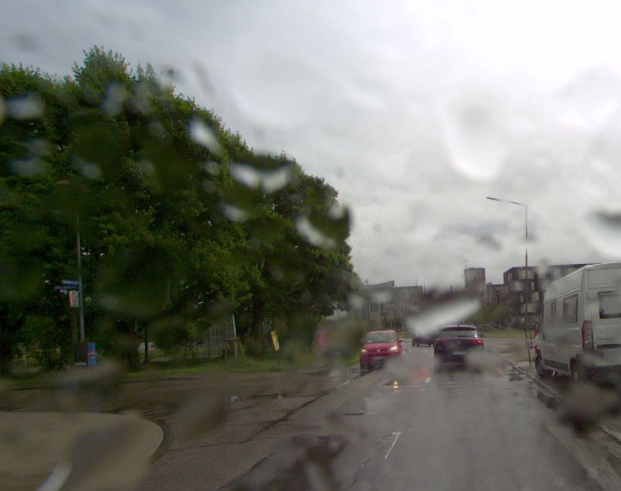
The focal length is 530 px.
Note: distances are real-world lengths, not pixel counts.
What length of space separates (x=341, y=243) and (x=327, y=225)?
3039 mm

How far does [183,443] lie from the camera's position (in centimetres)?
837

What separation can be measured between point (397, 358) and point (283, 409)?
11417mm

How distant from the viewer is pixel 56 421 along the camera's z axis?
482 inches

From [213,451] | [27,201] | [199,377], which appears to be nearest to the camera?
[213,451]

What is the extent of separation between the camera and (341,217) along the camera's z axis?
37038mm

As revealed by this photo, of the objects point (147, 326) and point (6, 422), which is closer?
point (6, 422)

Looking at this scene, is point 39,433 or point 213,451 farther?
point 39,433

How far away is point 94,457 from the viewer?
8121mm

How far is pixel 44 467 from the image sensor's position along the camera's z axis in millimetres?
7576

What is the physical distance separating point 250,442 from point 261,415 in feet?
9.00

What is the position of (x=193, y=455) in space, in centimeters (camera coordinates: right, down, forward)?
(-145, 273, 729)

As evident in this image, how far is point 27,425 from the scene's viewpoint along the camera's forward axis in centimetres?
1181

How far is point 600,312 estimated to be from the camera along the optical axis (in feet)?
27.5

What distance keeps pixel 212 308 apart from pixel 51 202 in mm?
16296

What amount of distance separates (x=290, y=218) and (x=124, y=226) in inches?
561

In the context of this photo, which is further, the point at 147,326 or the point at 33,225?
the point at 147,326

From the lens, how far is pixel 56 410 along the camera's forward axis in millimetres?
14533

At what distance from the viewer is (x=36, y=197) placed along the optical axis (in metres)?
24.1

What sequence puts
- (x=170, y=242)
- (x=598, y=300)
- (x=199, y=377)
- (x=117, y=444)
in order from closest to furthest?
(x=598, y=300) → (x=117, y=444) → (x=199, y=377) → (x=170, y=242)

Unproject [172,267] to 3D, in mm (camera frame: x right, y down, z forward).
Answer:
(-6298, 1270, 28975)

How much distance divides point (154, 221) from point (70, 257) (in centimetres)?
503

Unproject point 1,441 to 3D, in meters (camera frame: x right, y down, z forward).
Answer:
(-4.88, 3.28, 10.09)
